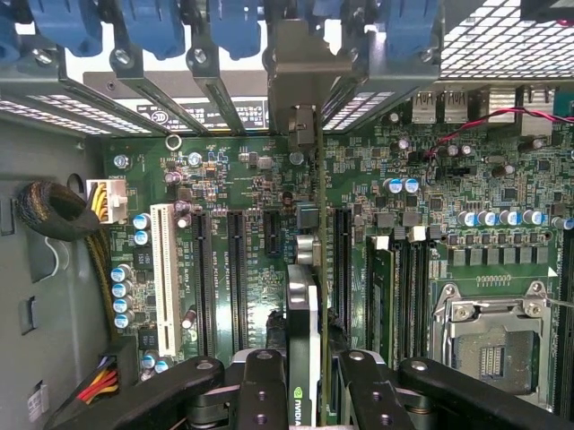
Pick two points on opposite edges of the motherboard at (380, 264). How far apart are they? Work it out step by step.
Actual span ≈ 27.4 cm
Opposite edges: (112, 260), (562, 267)
Span in pixels = √((562 − 112)² + (267 − 260)²) = 450 px
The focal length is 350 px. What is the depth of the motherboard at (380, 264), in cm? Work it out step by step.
Distance = focal length × actual span ÷ span in pixels = 350 × 27.4 ÷ 450 = 21.3 cm
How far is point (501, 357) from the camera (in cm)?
22.0
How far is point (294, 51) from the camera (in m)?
0.094
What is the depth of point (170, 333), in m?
0.199
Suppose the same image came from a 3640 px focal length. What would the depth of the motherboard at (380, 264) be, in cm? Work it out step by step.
Distance = focal length × actual span ÷ span in pixels = 3640 × 27.4 ÷ 450 = 221.6 cm
